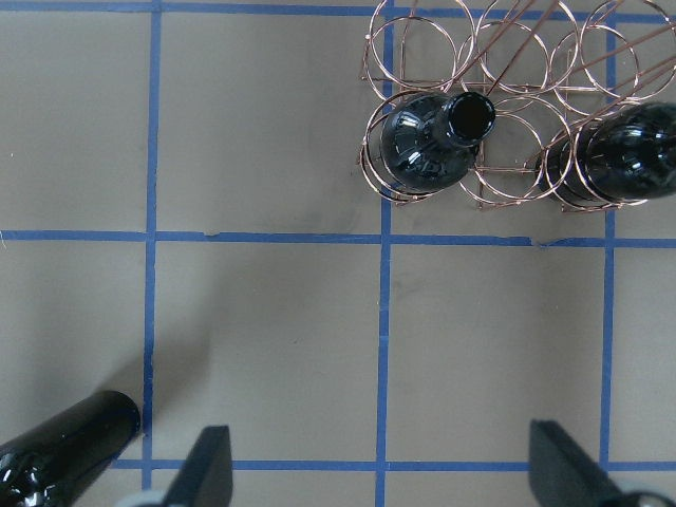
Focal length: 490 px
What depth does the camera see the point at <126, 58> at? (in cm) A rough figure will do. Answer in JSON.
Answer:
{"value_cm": 51}
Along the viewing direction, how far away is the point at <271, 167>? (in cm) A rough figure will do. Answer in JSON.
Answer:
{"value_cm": 51}
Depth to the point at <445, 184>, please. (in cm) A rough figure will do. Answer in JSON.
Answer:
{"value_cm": 36}
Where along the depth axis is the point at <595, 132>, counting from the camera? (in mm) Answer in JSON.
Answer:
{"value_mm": 402}
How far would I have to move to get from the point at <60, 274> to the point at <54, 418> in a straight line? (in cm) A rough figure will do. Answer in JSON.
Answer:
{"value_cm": 15}
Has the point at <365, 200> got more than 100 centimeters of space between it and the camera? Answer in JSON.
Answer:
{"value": false}
